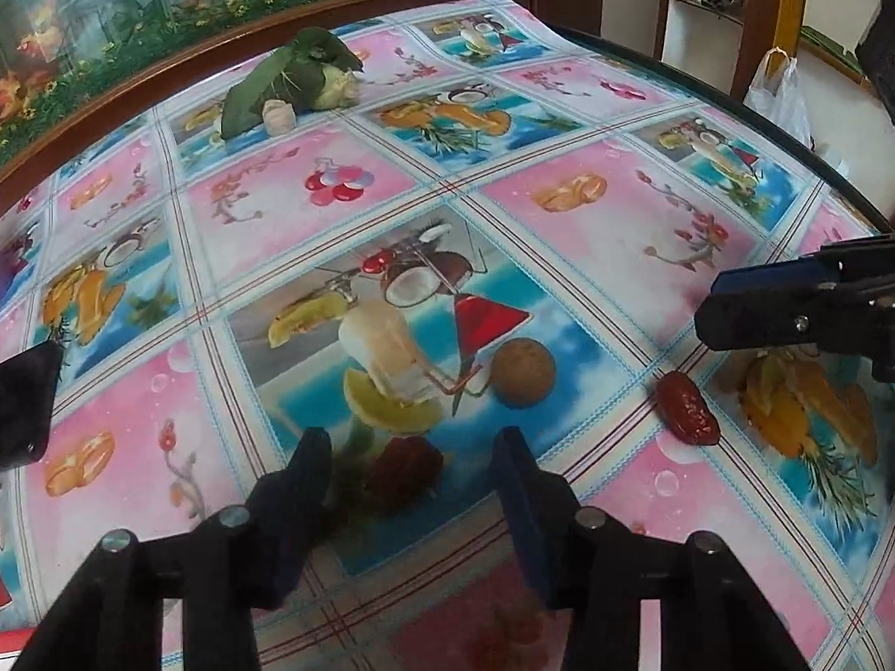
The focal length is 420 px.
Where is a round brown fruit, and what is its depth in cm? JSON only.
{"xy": [523, 371], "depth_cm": 12.9}
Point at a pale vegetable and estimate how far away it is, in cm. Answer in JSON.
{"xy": [295, 80], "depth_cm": 28.2}
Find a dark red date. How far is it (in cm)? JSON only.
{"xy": [687, 409], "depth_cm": 11.6}
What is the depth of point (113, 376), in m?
0.167
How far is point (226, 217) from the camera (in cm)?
22.9
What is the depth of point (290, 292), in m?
0.184
